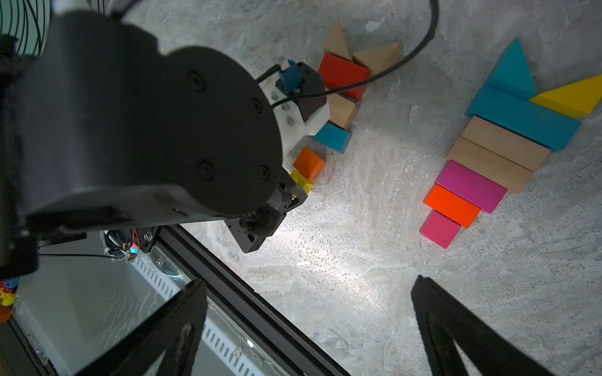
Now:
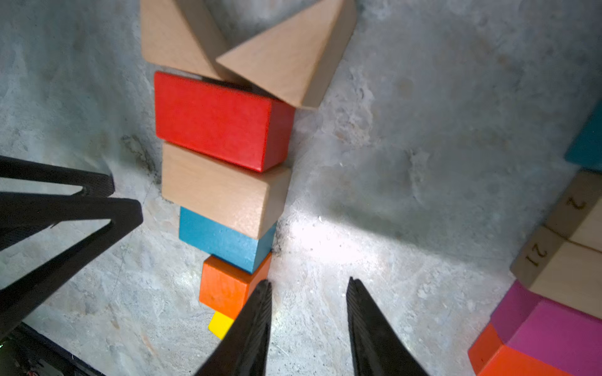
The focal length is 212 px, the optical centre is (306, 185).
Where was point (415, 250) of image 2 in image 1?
[407, 149]
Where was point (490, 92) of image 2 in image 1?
[444, 87]
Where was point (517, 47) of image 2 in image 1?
[454, 74]
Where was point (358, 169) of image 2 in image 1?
[389, 110]
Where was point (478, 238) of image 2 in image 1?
[434, 145]
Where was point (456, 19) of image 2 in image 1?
[435, 61]
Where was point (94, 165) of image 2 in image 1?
hidden
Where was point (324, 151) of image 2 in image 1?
[376, 100]
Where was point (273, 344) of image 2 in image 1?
[322, 199]
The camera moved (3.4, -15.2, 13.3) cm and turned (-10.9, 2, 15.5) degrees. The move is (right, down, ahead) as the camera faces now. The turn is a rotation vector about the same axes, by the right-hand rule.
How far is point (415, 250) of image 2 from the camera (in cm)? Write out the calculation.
In image 1: (407, 149)
Lens distortion: small
Corrected for the turn = (407, 149) rotated by (10.9, -2, -15.5) degrees = (385, 80)
Disparity in y = 80 - 250 = -170 px
Pixels from centre = 80 - 185 = -105 px
Depth = (focal length * move down - pixels from centre * move ahead) / disparity = (212 * (-15.2) - (-105) * 13.3) / (-170) = (-3222.4 - (-1396.5)) / (-170) = -1825.9 / (-170) = 10.7 cm
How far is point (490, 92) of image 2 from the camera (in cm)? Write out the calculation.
In image 1: (444, 87)
Lens distortion: small, but non-square pixels can throw off triangulation
Depth ~ 8.9 cm
